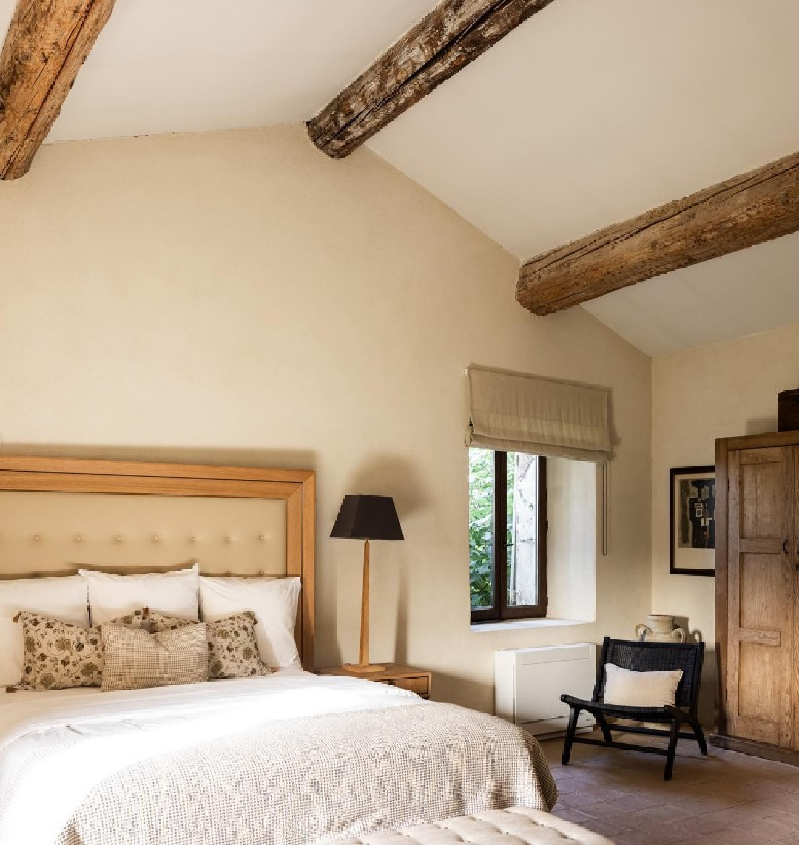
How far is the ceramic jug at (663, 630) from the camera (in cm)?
564.1
